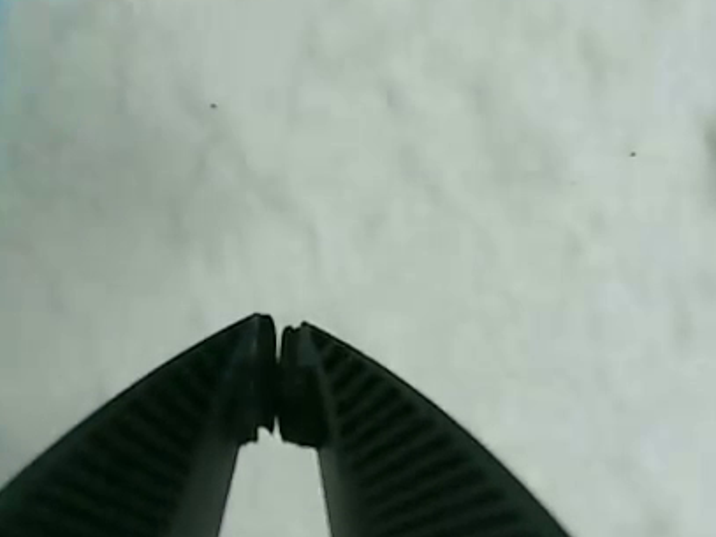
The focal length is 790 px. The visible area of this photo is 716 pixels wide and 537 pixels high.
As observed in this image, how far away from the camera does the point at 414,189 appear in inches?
7.91

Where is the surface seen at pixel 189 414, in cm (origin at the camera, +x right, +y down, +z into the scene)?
(-2.4, 2.0, 11.1)

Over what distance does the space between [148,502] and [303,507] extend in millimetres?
126

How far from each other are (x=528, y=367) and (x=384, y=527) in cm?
12.0

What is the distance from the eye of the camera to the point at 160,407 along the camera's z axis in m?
0.112

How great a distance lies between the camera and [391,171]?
0.201 m

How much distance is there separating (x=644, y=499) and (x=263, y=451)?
9.7cm

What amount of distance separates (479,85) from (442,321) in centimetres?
6.0

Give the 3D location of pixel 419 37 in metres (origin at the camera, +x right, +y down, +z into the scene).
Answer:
(0.016, -0.058, 0.198)

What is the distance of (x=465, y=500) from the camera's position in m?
0.094

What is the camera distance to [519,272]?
0.201m

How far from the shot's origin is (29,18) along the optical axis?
204 mm

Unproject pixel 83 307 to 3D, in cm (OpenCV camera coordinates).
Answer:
(-7.3, 1.0, 20.9)

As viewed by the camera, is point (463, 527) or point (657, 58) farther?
point (657, 58)

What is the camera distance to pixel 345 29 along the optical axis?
0.199m

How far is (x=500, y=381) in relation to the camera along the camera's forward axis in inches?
8.03

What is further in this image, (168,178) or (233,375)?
(168,178)

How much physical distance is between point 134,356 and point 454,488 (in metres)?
0.133

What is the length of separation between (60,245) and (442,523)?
0.496 feet

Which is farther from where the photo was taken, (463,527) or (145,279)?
(145,279)

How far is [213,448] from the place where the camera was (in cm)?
10.9
